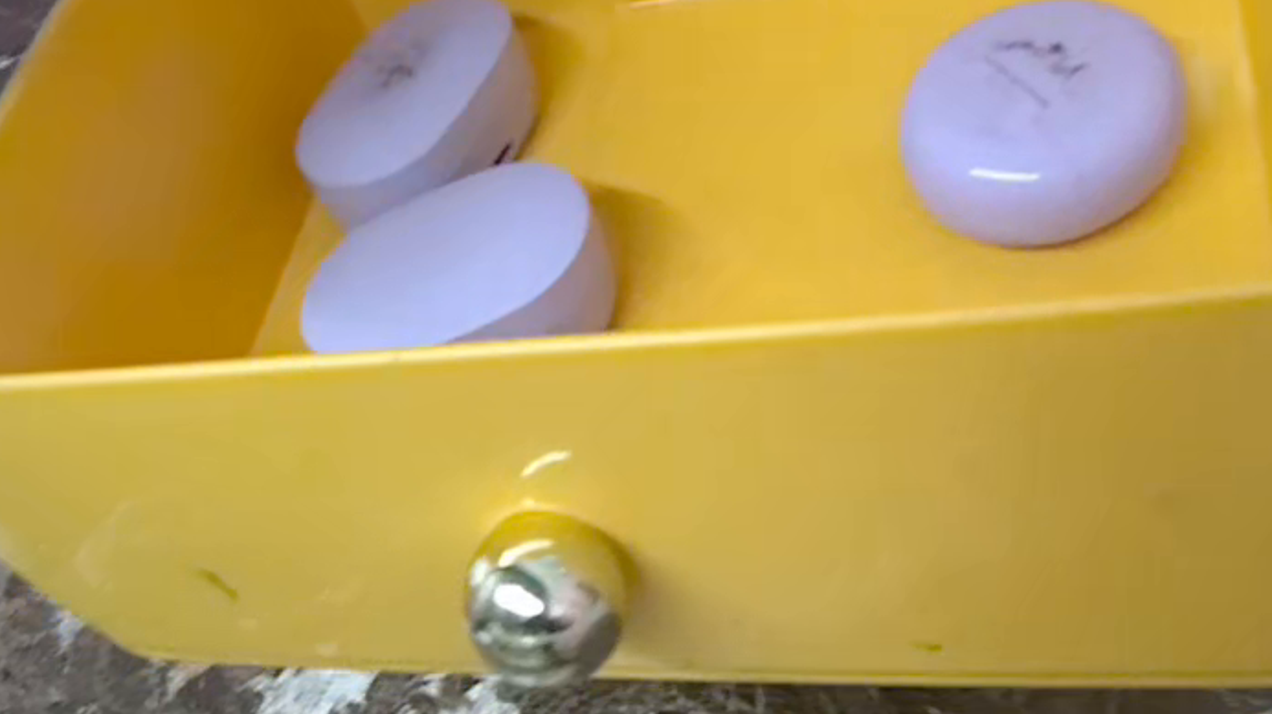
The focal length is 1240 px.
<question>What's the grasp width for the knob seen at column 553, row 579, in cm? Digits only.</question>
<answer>2.1</answer>
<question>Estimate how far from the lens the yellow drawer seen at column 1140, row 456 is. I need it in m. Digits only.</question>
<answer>0.135</answer>
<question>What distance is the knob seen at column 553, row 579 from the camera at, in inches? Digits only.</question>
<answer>6.3</answer>
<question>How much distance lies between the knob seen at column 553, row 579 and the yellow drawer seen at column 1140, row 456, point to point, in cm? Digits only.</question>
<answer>7.2</answer>
